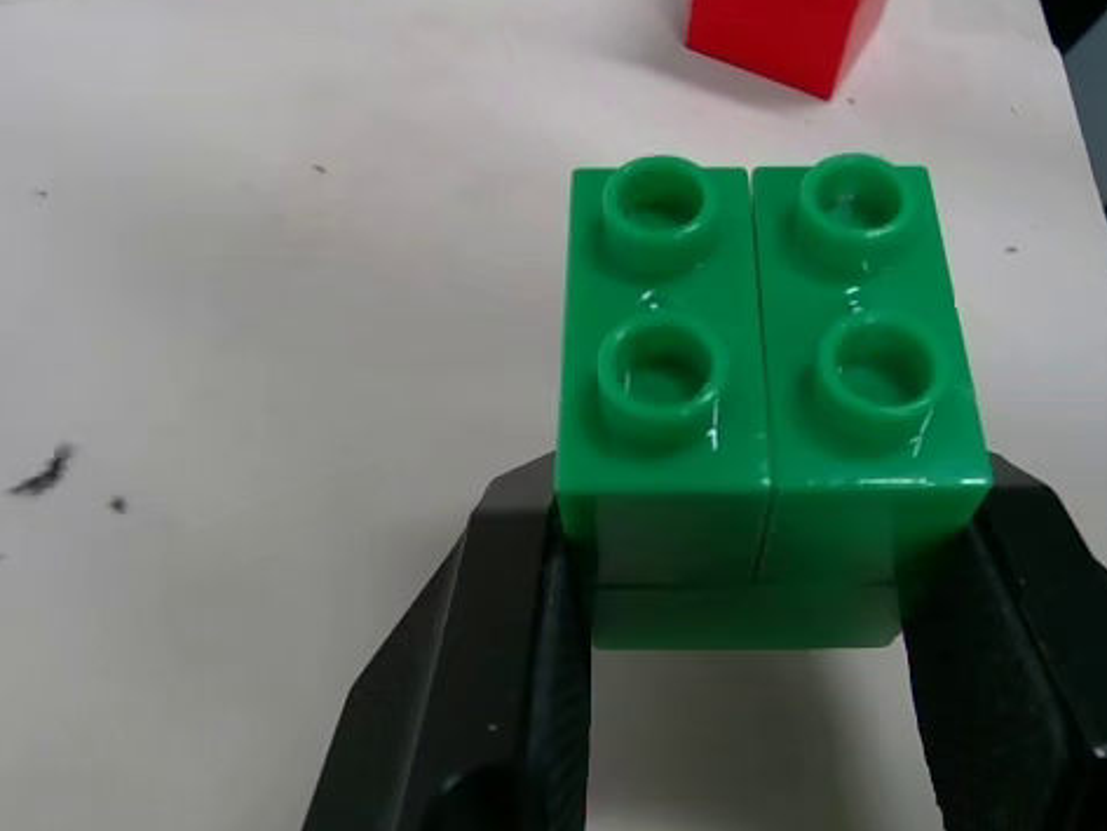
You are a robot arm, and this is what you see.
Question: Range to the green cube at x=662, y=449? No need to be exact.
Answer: Roughly 3 inches from the viewpoint.

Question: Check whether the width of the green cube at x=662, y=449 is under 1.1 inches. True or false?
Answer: True.

